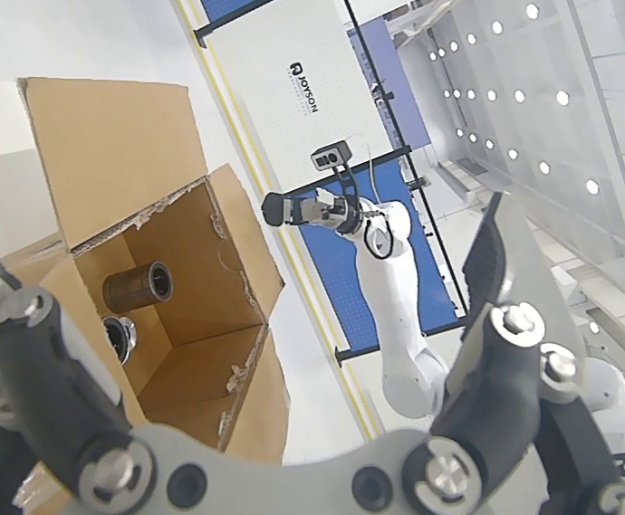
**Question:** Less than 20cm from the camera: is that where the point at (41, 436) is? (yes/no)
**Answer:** yes

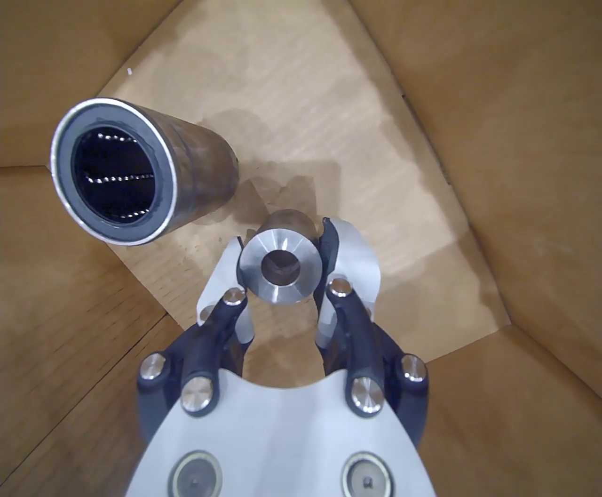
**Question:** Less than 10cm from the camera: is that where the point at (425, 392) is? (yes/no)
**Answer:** yes

